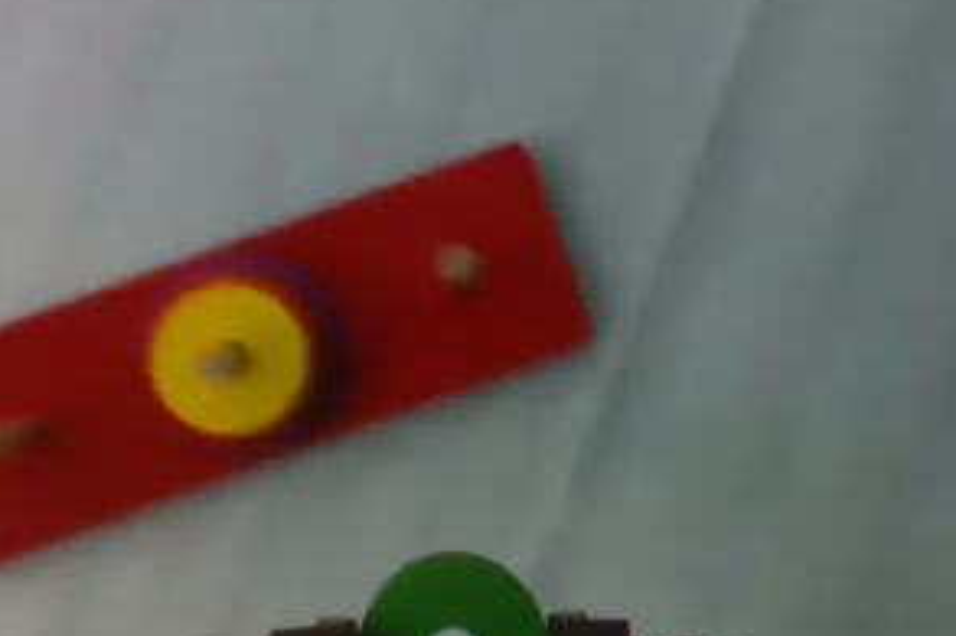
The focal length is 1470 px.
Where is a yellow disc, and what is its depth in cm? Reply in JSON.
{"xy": [230, 347], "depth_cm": 32.0}
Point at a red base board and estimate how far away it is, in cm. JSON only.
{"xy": [425, 337], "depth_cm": 32.8}
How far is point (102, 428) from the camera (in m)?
0.33
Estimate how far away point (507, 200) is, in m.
0.33
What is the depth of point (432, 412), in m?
0.33
